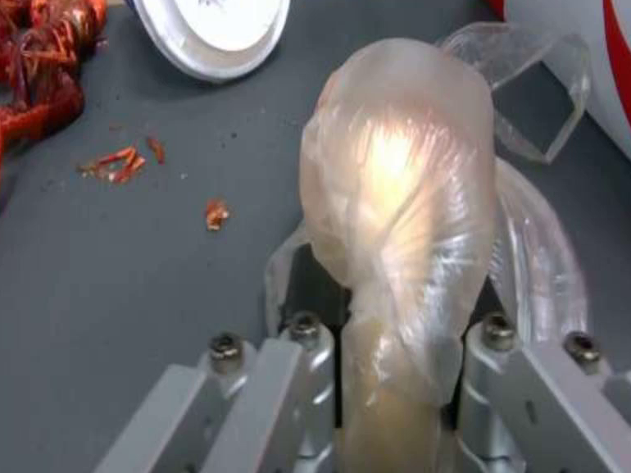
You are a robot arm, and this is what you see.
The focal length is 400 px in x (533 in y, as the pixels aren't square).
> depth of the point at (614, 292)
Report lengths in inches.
Depth: 4.8 in.
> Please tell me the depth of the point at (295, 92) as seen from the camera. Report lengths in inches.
That's 8.6 in.
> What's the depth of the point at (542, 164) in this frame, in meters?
Its depth is about 0.162 m.
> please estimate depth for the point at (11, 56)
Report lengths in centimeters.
The depth is 21.7 cm.
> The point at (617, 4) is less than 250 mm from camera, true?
Yes
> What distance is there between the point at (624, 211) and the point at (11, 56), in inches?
Looks like 11.4 in.
